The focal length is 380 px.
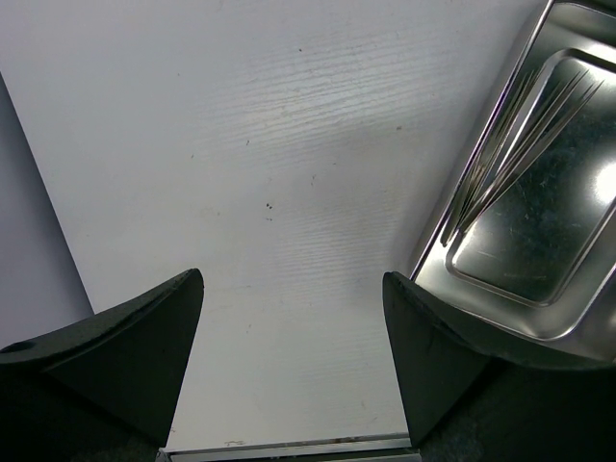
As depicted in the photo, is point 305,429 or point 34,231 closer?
point 34,231

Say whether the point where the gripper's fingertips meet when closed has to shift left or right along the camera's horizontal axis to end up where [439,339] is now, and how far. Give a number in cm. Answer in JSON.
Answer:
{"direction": "right", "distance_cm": 3.6}

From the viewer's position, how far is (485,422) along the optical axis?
0.064m

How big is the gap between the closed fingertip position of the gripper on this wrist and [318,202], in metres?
0.148

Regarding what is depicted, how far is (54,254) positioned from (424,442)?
1.088 ft

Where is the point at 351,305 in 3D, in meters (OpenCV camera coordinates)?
(0.038, 0.058, 0.312)

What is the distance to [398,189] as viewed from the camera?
0.924ft

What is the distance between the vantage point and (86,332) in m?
0.084

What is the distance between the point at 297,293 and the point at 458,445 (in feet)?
0.785

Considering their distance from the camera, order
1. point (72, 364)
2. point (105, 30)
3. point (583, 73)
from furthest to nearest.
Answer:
point (105, 30), point (583, 73), point (72, 364)

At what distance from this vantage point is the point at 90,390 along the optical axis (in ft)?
0.242

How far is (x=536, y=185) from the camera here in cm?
27.1

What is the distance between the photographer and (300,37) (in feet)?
0.850

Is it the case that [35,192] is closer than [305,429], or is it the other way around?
[35,192]

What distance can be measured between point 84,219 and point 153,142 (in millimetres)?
92

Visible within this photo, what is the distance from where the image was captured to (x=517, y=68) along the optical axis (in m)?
0.227

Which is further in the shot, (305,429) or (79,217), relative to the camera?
(305,429)

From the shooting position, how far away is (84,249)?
32.0 cm

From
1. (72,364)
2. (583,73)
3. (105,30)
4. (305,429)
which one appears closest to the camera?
(72,364)

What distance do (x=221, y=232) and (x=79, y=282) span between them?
141mm

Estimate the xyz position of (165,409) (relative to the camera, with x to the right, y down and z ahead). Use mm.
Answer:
(-42, 51, 111)

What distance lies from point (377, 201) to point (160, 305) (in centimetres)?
20.8

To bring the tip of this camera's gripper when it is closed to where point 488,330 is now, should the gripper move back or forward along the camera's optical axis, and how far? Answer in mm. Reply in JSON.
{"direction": "back", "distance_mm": 62}

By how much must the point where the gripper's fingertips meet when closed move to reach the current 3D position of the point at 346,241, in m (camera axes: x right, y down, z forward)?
(0.037, -0.013, 0.147)

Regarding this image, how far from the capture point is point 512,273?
0.290 meters

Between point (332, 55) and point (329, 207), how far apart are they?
0.107 meters

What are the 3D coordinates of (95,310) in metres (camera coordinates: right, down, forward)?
(-0.188, 0.067, 0.335)
